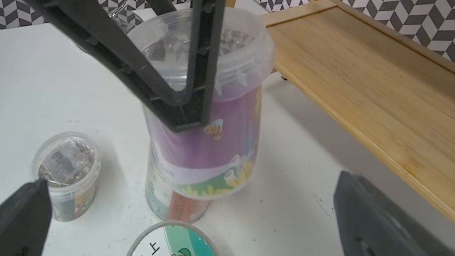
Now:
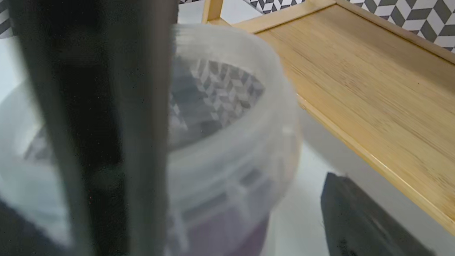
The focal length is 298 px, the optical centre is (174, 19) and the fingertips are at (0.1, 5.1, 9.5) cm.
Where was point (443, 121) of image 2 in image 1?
[418, 106]
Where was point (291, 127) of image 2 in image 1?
[268, 57]
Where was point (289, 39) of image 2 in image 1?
[291, 34]
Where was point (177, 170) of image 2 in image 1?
[218, 62]
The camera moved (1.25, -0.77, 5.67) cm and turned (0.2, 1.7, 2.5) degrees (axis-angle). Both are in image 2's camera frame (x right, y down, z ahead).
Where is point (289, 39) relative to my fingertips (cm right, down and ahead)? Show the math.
In image 1: (291, 34)
Lens distortion: small
Without the rotation = (291, 34) rotated by (-0.2, -1.7, -2.5) degrees = (281, 30)
Disparity in y = 30 - 39 = -9 px, too small to triangulate
Depth by eye: about 31.7 cm
Right of the camera = (x - centre x) * depth / focal length = (289 - 174) * 31.7 / 298 = 12.2 cm
Down from the camera = (y - centre y) * depth / focal length = (39 - 19) * 31.7 / 298 = 2.1 cm
Offset = (right, down, depth) - fingertips = (12.2, 2.1, 31.7) - (0.1, 5.1, 9.5) = (12.1, -3.0, 22.2) cm
Would closing now pinch that exact spot? no
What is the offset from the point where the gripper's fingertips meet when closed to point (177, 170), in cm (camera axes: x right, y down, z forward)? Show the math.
In image 1: (218, 62)
Lens distortion: small
Without the rotation = (218, 62) rotated by (-0.2, -1.7, -2.5) degrees = (211, 61)
Disparity in y = 61 - 170 = -109 px
Pixels from centre = 61 - 19 = 42 px
Depth = (focal length * move down - pixels from centre * move ahead) / disparity = (298 * (-0.77) - 42 * 5.67) / (-109) = (-229.46 - 238.14) / (-109) = -467.6 / (-109) = 4.3 cm
Right of the camera: about 0.0 cm
Down from the camera: about 2.0 cm
Offset = (right, down, depth) - fingertips = (0.0, 2.0, 4.3) - (0.1, 5.1, 9.5) = (-0.1, -3.1, -5.2) cm
Would closing now pinch that exact spot? no
